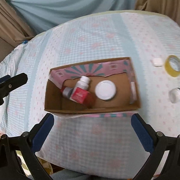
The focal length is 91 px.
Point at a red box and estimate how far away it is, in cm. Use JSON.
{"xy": [79, 96], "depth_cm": 27.2}
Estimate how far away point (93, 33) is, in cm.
47.2
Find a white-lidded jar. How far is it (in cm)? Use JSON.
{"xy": [105, 90], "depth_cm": 30.3}
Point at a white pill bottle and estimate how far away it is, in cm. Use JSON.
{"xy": [83, 82], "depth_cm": 35.2}
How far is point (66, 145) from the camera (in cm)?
31.7
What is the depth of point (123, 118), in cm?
29.8
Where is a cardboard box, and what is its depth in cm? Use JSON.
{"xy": [54, 106], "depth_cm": 34.2}
